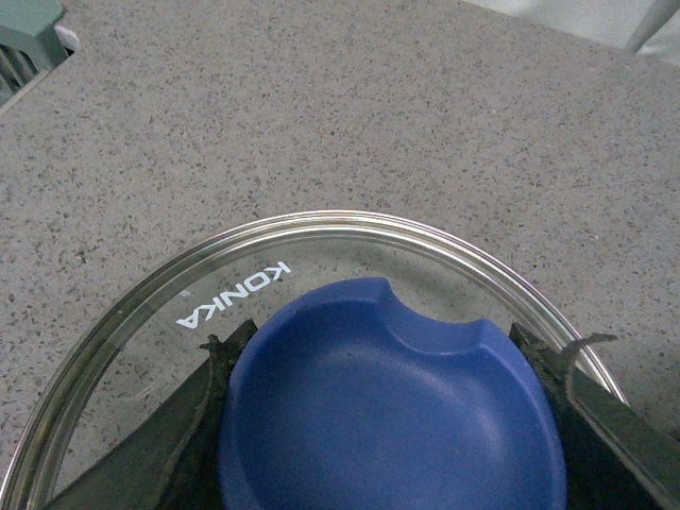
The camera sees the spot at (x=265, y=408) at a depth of 3.0 inches.
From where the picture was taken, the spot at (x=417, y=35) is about 12.1 inches away.
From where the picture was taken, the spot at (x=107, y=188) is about 8.1 inches away.
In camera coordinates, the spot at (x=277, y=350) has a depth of 3.1 inches.
